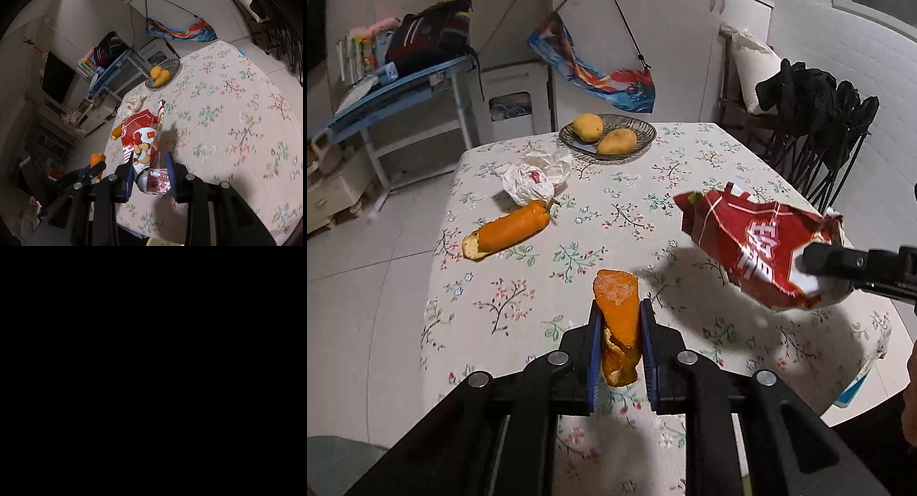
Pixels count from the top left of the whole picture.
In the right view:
Query: How far from the camera would you say pixel [588, 189] is?
Result: 311mm.
Query: How far away does the floral table near [620, 204] sit from the point where this was shot?
Result: 294mm.
Query: Tell me the distance from the viewpoint to the crumpled white tissue near [533, 176].
Result: 279mm.
Query: How far away does the woven dish near [645, 129] sit from the point where this was shot?
Result: 396mm.
